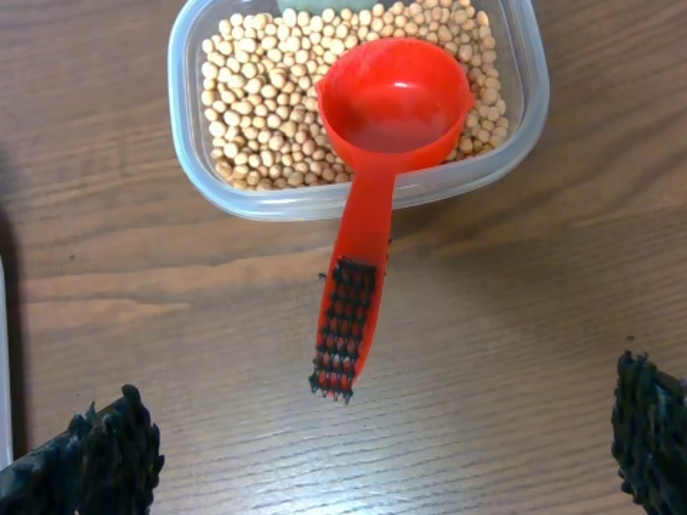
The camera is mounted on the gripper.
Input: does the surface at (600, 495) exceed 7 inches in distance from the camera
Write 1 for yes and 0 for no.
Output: 1
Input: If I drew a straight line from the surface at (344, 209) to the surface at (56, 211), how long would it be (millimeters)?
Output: Approx. 201 millimeters
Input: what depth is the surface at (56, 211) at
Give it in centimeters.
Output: Approx. 28.3 centimeters
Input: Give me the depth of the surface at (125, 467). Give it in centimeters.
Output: Approx. 9.3 centimeters
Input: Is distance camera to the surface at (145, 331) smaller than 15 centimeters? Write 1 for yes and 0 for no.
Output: 0
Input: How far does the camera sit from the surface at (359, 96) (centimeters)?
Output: Approx. 21.5 centimeters
